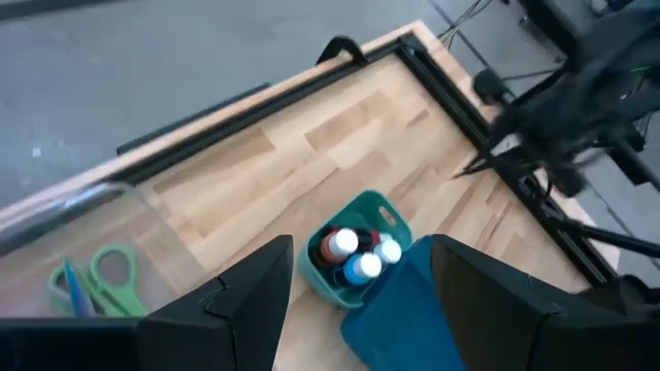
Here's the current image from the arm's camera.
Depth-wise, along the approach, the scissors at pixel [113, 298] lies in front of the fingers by 17.7 cm.
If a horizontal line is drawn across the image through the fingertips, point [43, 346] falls below it.
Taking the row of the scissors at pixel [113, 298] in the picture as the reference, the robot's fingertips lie above it.
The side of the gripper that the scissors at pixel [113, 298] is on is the left.
